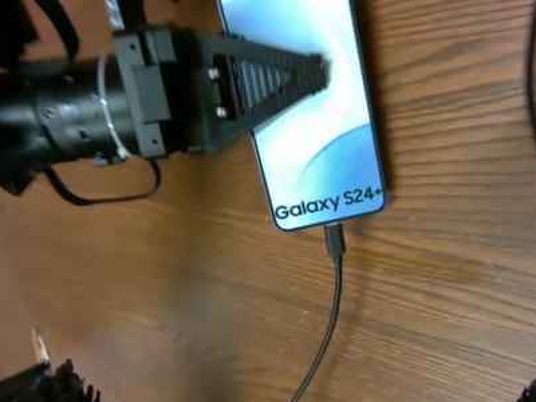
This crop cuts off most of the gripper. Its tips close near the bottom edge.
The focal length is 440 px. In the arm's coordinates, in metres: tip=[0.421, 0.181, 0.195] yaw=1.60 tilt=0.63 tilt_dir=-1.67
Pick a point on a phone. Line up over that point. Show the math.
Phone: pixel (316, 141)
Spot straight below the gripper: (522, 204)
Offset right in the picture ≈ -0.114 m
Offset up in the picture ≈ 0.030 m
Picture right, in the arm's axes = (cos(yaw), sin(yaw)) = (cos(1.60), sin(1.60)) = (-0.029, 1.000)
Picture up, in the arm's axes = (-sin(yaw), cos(yaw)) = (-1.000, -0.029)
Move = offset right × picture right + offset up × picture up = -0.114 × (-0.029, 1.000) + 0.030 × (-1.000, -0.029) = (-0.027, -0.115) m
Goal = tip + move = (0.421, 0.181) + (-0.027, -0.115) = (0.394, 0.066) m
Distance to move = √((-0.027)² + (-0.115)²) = 0.118 m
Already lined up (within 0.02 m)? 0.118 ≥ 0.02, so no
